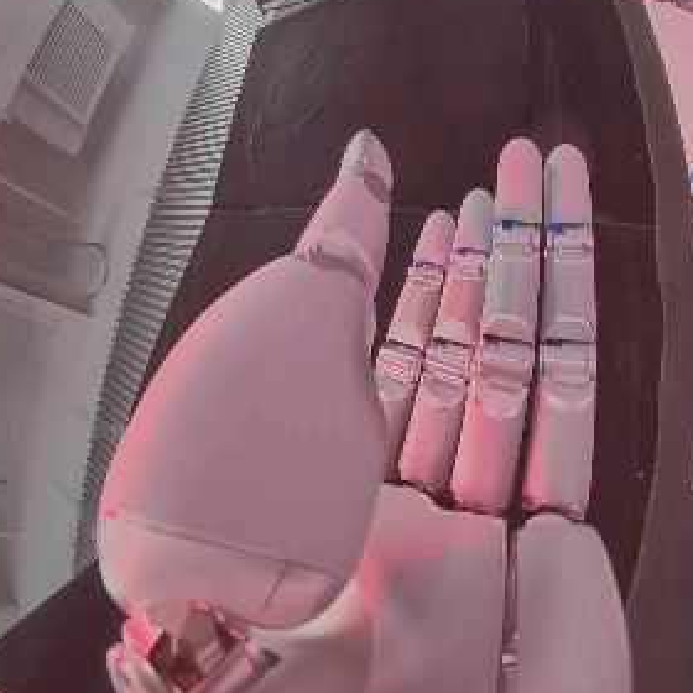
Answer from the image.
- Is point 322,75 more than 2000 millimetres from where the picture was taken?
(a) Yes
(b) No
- b
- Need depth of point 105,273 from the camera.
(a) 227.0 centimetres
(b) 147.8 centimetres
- b
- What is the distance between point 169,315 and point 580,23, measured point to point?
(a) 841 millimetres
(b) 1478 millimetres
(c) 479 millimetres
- b
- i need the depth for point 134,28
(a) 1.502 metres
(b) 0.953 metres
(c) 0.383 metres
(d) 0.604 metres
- a
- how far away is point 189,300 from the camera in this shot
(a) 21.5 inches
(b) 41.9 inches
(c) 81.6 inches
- b
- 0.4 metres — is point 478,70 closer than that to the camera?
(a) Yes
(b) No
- b
